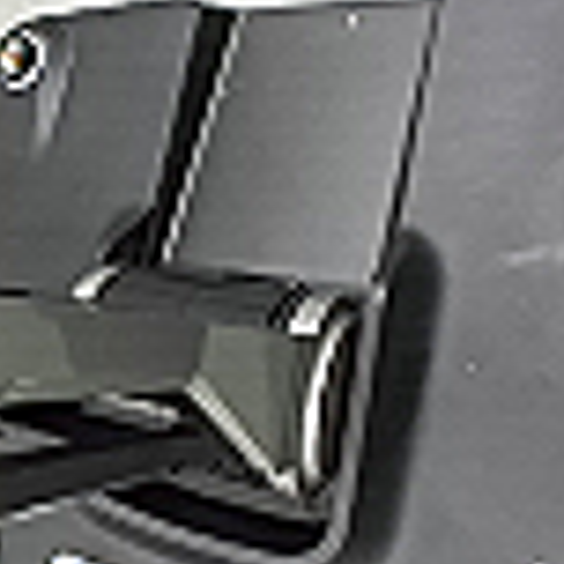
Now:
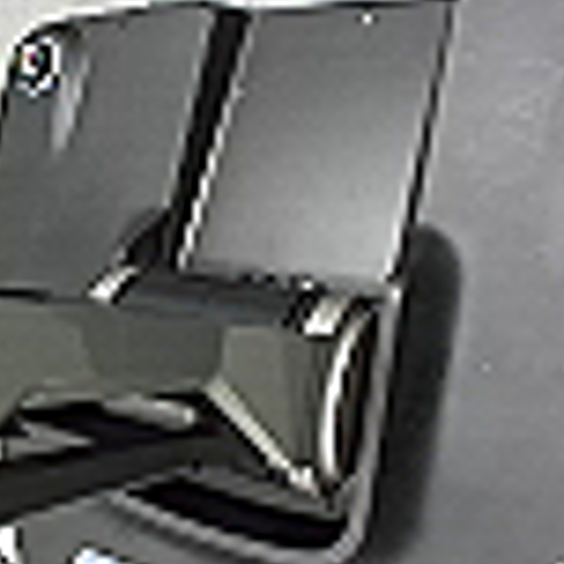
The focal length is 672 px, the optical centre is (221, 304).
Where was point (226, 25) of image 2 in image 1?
[211, 25]
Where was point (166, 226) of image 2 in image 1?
[151, 222]
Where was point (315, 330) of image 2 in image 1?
[300, 329]
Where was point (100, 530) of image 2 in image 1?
[77, 532]
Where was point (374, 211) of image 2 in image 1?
[360, 208]
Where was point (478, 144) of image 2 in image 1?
[463, 145]
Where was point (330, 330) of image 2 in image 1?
[315, 329]
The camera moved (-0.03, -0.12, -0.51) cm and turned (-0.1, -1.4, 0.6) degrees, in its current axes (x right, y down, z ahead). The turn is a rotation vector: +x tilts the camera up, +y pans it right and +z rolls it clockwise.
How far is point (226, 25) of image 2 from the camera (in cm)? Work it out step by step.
Match in image 1: (211, 25)
Lens distortion: small
Without the rotation = (211, 25) rotated by (0.1, 1.4, -0.6) degrees = (224, 24)
Shift in x = 224 − 226 = -2 px, too small to triangulate
Depth ≈ 57.0 cm
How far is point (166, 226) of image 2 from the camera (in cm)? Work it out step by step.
Match in image 1: (151, 222)
Lens distortion: small
Without the rotation = (151, 222) rotated by (0.1, 1.4, -0.6) degrees = (167, 222)
Shift in y = 222 − 226 = -4 px, too small to triangulate
Depth ≈ 54.1 cm
